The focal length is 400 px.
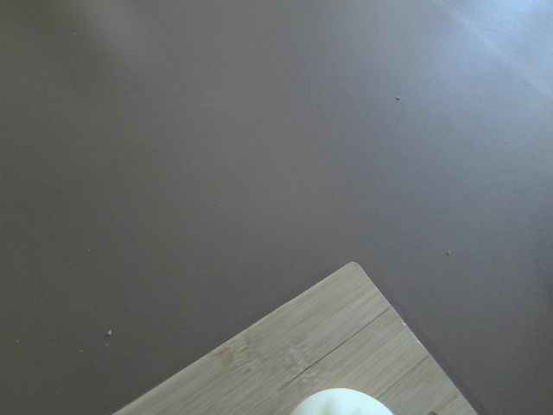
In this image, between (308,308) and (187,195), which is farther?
(187,195)

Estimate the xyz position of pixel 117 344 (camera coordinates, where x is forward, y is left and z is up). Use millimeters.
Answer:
(213, 84, -71)

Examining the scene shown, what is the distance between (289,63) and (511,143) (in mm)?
199

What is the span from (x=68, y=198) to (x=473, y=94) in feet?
1.11

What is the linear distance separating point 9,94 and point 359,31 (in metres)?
0.30

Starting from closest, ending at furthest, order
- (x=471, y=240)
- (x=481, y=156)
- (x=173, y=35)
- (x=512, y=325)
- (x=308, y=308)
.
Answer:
(x=308, y=308), (x=512, y=325), (x=471, y=240), (x=481, y=156), (x=173, y=35)

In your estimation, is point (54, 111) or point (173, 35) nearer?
point (54, 111)

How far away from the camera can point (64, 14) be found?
0.34 m

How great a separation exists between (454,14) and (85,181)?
401 millimetres

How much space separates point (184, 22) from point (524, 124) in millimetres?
312

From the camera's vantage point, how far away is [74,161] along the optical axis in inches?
10.50

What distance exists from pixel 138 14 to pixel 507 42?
0.36m

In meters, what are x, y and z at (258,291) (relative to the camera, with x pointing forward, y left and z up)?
(0.239, 0.011, -0.049)

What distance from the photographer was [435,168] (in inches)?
12.19

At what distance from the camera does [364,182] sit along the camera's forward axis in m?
0.29

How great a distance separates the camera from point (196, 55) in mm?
335

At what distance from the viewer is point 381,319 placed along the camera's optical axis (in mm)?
223

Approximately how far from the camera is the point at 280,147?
0.978ft

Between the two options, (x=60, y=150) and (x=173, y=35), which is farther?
(x=173, y=35)

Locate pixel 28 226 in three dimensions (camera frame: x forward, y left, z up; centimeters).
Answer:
(23.9, 14.8, -1.0)

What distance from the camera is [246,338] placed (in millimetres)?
208

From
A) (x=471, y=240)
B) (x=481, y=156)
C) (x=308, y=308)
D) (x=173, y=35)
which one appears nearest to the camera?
(x=308, y=308)

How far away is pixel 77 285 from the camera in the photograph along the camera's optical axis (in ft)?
0.74
